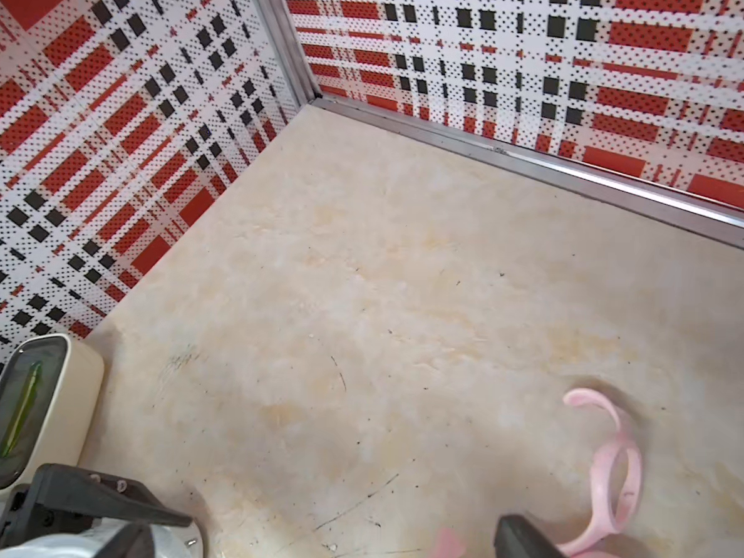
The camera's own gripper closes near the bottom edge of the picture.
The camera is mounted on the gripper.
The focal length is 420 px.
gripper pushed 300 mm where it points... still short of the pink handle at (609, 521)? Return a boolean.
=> False
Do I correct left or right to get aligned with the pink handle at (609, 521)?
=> Right, I think.
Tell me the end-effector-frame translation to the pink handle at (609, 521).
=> It's 224 mm right, 192 mm down and 166 mm forward in the gripper's frame.
